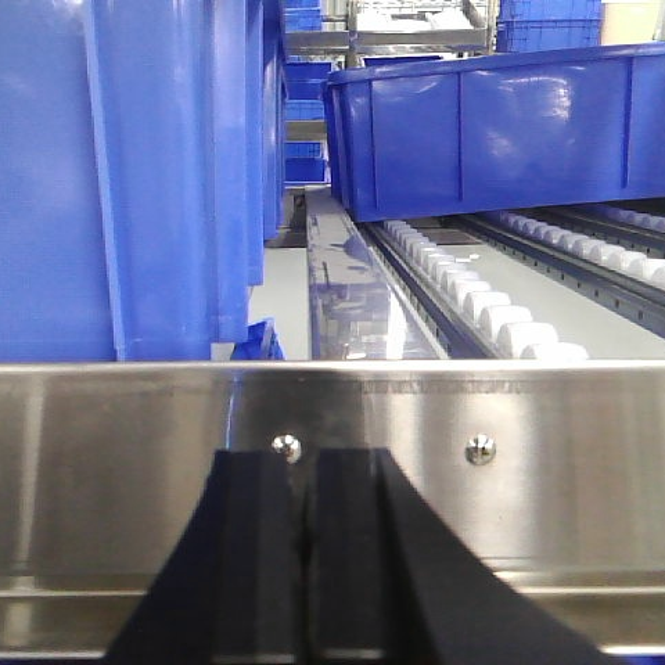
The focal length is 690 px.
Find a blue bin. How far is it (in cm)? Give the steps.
Location: (552, 128)
Edges: (531, 54), (543, 204)
Size in the image = √((543 − 531)² + (204 − 54)²) = 150 px
Actual size ≈ 16.3 cm
Depth = focal length × actual size ÷ size in the image = 690 × 16.3 ÷ 150 = 75.0 cm
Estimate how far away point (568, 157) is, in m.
0.768
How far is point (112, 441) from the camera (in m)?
0.208
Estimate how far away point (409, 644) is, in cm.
7.1
